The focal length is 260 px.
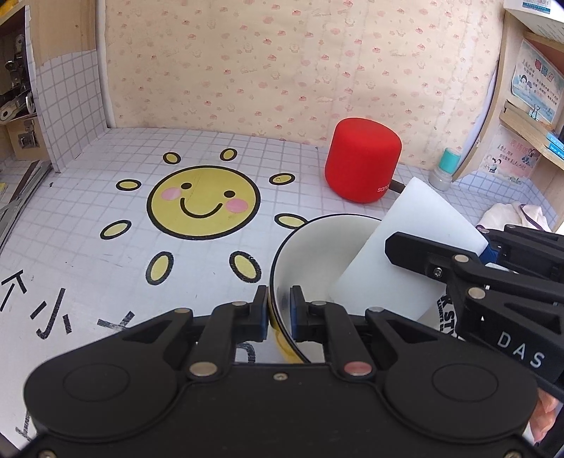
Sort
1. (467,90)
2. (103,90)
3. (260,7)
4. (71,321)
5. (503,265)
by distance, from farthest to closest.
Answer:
(103,90) → (467,90) → (260,7) → (71,321) → (503,265)

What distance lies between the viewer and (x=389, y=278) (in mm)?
144

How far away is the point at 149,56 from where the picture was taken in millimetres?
284

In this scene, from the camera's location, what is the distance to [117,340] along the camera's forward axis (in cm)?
6.5

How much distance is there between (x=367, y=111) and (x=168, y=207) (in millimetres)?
294

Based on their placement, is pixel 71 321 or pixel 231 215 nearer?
pixel 71 321

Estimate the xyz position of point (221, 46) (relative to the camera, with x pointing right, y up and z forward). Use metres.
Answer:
(-0.079, 0.247, 0.282)

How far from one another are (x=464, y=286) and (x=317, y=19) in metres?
0.328

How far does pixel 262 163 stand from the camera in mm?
331

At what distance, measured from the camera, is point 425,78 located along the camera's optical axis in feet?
0.915

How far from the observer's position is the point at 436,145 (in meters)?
0.356

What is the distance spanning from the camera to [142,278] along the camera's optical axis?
191mm

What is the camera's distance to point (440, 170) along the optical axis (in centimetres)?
34.1

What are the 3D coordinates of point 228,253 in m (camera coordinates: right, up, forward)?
(-0.044, -0.020, 0.222)

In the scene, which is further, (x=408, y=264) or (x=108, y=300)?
(x=108, y=300)

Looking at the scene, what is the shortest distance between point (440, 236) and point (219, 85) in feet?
1.114

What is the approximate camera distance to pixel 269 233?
245 millimetres

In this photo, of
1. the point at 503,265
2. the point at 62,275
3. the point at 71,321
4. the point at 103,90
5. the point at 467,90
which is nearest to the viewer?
the point at 503,265

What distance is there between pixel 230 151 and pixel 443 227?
289mm

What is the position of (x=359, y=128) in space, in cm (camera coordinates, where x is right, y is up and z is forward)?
(8.6, 11.1, 26.0)

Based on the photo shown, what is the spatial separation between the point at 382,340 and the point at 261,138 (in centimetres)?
35.7

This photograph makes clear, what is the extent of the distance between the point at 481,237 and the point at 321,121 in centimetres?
29.9

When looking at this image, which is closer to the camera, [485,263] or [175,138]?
[485,263]
